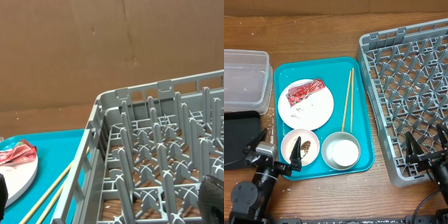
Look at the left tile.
The gap from the gripper tips to the teal tray near [54, 143] is around 434 millimeters.
The lateral correction needed for the grey dish rack near [94, 155] is to the left.
The axial distance from the jaws to the grey dish rack near [94, 155] is 193 millimeters.
The forward distance from the fingertips along the tool axis to the red wrapper near [4, 155] is 287 millimeters.
Taken left-right from the claw, the red wrapper near [4, 155] is located 215 millimeters left.
